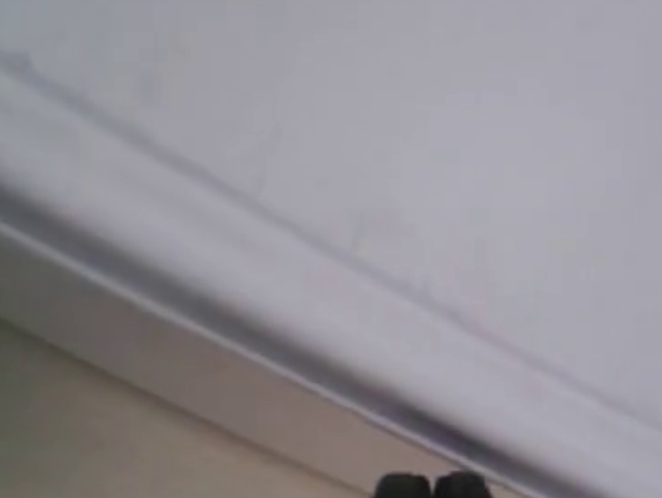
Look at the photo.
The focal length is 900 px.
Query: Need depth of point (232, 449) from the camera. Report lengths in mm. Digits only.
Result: 165
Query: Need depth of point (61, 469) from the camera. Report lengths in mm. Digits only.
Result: 155
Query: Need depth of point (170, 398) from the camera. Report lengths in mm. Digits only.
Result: 163
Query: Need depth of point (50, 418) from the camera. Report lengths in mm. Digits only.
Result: 158
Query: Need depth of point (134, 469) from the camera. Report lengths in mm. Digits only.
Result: 159
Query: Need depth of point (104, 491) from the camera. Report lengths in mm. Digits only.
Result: 156
